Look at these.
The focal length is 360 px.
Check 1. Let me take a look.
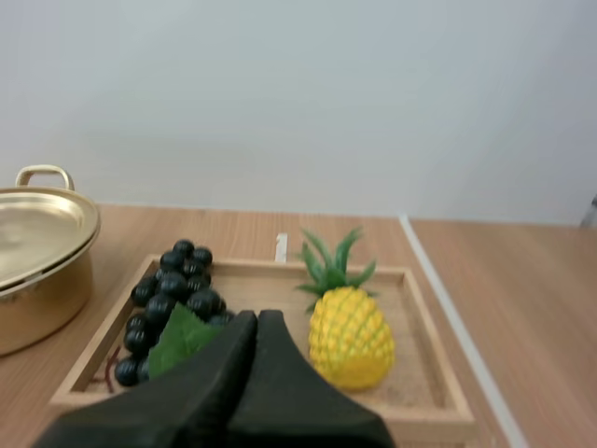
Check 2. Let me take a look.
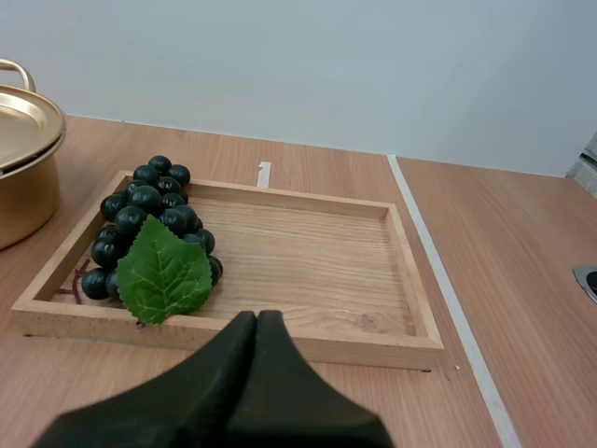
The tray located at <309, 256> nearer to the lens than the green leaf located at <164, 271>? No
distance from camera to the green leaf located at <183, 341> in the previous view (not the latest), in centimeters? 22.3cm
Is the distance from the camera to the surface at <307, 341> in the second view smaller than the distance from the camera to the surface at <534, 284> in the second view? Yes
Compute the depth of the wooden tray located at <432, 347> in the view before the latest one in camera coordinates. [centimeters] 27.5cm
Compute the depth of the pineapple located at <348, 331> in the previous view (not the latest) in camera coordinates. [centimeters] 23.0cm
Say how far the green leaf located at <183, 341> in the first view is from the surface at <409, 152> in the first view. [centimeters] 35.4cm
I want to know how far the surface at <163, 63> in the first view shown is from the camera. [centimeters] 40.3cm
